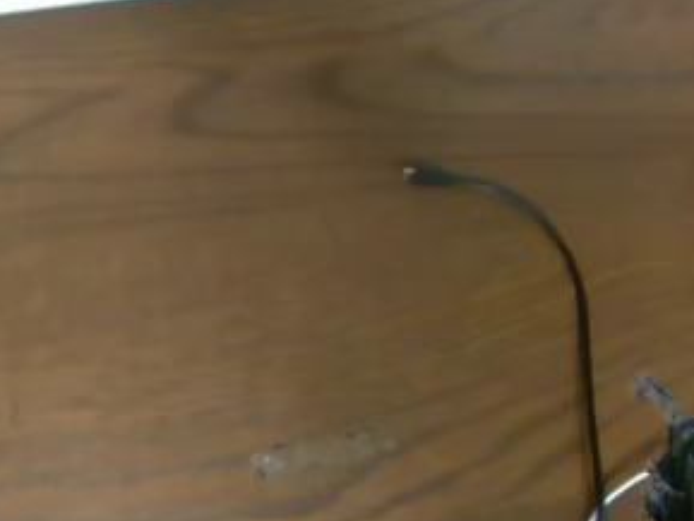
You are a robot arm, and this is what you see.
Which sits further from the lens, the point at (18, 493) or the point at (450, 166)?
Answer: point at (450, 166)
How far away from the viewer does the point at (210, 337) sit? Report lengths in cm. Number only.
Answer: 45.3
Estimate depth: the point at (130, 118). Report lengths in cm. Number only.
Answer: 48.2
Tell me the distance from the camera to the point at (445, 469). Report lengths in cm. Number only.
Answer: 45.3
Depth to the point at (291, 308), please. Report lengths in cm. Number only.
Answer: 46.5
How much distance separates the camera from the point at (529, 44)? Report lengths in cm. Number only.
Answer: 53.9
